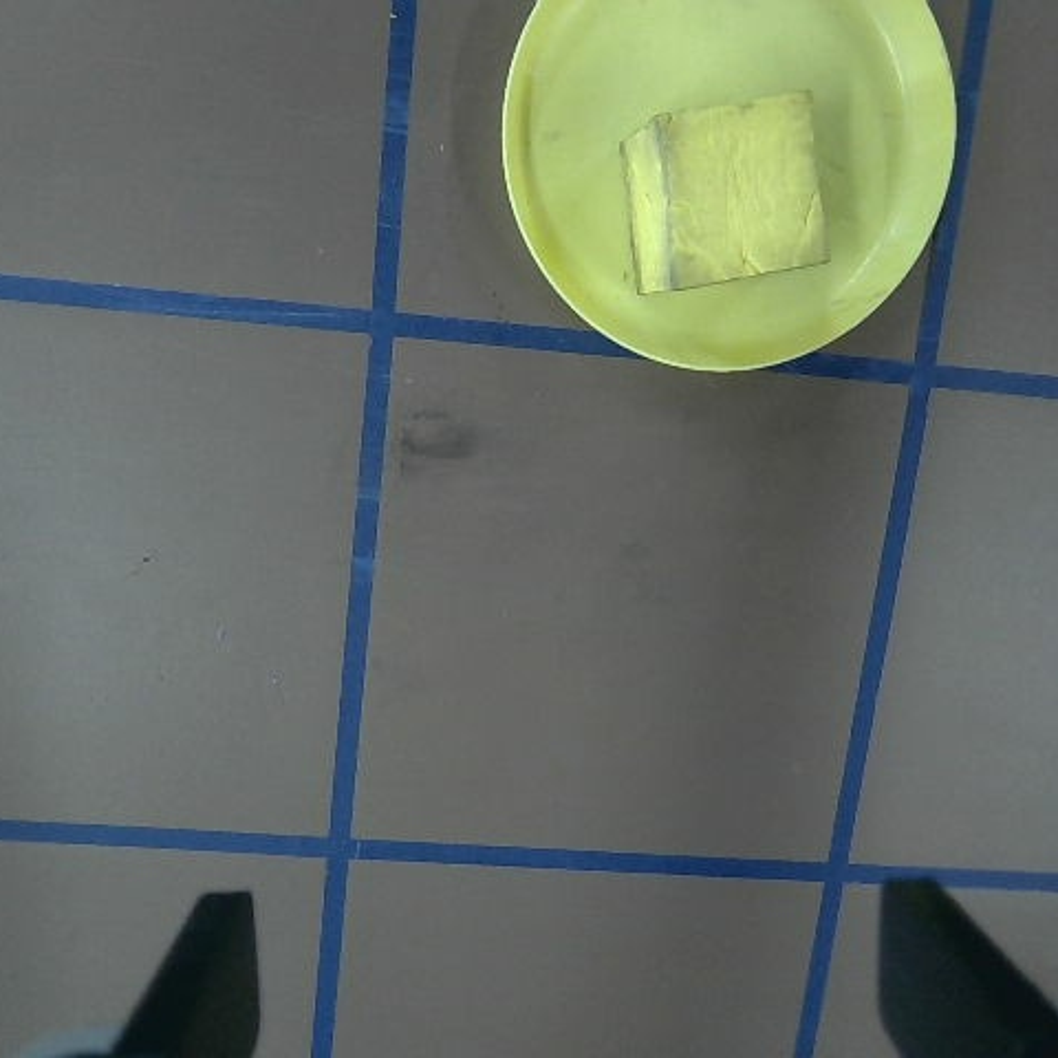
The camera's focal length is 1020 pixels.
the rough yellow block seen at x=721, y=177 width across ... 6.9 cm
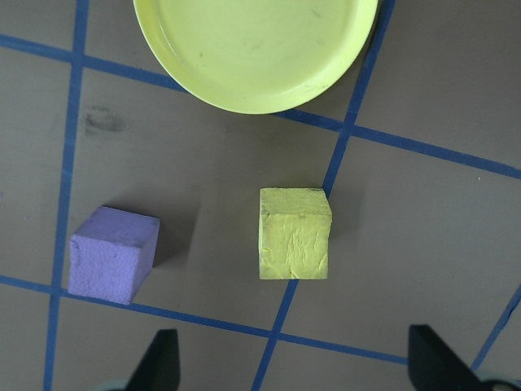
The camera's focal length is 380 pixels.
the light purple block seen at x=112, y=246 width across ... 7.4 cm
